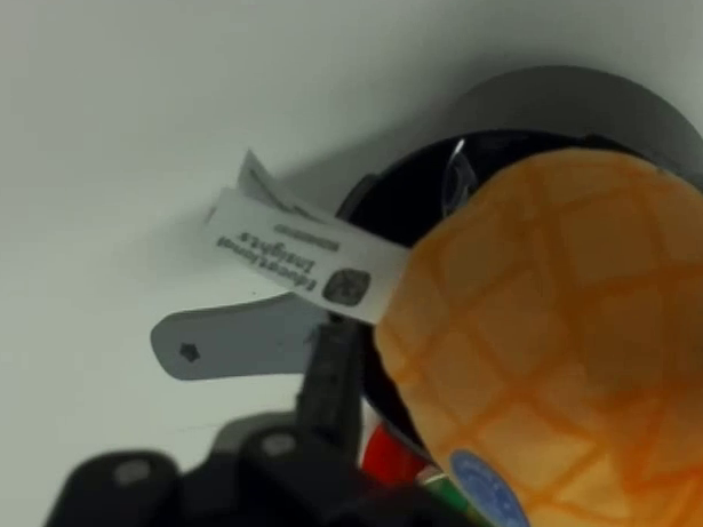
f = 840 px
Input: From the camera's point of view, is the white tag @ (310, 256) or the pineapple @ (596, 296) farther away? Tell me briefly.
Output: The white tag is the farther one.
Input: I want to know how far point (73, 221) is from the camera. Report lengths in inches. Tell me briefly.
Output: About 13.9 inches from the camera.
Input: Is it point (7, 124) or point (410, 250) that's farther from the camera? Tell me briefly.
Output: Point (7, 124) is deeper.
